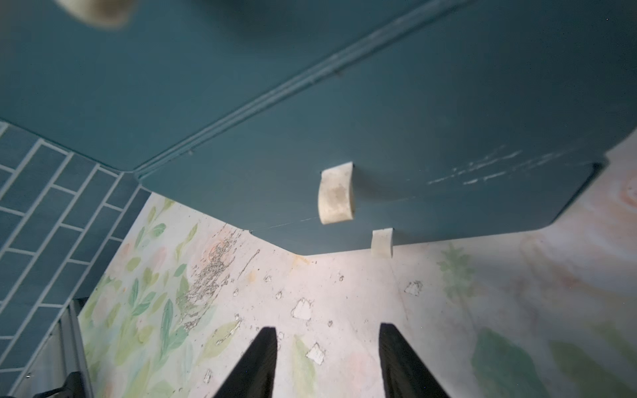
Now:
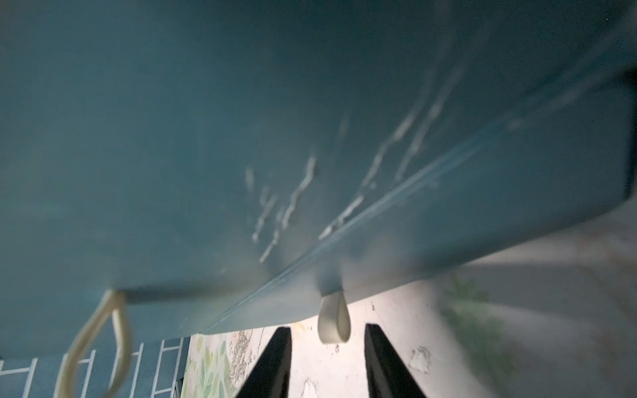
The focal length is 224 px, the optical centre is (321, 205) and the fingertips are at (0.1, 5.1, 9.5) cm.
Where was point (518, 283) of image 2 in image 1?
[487, 253]
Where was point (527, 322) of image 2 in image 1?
[487, 272]
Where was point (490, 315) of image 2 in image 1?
[467, 267]
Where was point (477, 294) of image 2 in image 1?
[463, 255]
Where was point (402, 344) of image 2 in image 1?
[402, 278]
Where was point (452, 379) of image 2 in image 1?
[434, 299]
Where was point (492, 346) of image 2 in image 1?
[464, 282]
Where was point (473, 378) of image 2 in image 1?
[448, 299]
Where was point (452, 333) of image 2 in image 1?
[440, 274]
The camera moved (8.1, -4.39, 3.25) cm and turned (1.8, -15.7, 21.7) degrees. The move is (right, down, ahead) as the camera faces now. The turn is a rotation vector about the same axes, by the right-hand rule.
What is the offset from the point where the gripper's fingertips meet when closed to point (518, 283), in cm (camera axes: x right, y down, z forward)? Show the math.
Match in image 1: (487, 253)
Lens distortion: small
Without the rotation = (487, 253) rotated by (-1.8, 15.7, -21.7) degrees = (621, 177)
Shift in y = 177 - 283 = -106 px
Pixels from centre = 177 - 205 = -28 px
Depth = (focal length × move down - pixels from centre × move ahead) / shift = (224 × (-4.39) - (-28) × 3.25) / (-106) = (-983.36 - (-91)) / (-106) = -892.36 / (-106) = 8.4 cm
Right of the camera ≈ 7.4 cm
Down from the camera ≈ 2.7 cm
From the fingertips = (right, down, depth) - fingertips = (7.4, 2.7, 8.4) - (0.1, 5.1, 9.5) = (7.3, -2.4, -1.1) cm
Is that point where the fingertips would close? no
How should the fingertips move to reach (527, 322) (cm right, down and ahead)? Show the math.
Match in image 1: (487, 272)
Lens distortion: small
Without the rotation = (487, 272) rotated by (-1.8, 15.7, -21.7) degrees = (633, 200)
Shift in y = 200 - 322 = -122 px
Pixels from centre = 200 - 205 = -5 px
Depth = (focal length × move down - pixels from centre × move ahead) / shift = (224 × (-4.39) - (-5) × 3.25) / (-122) = (-983.36 - (-16.25)) / (-122) = -967.11 / (-122) = 7.9 cm
Right of the camera ≈ 7.3 cm
Down from the camera ≈ 3.9 cm
From the fingertips = (right, down, depth) - fingertips = (7.3, 3.9, 7.9) - (0.1, 5.1, 9.5) = (7.2, -1.2, -1.6) cm
Is that point where the fingertips would close? no
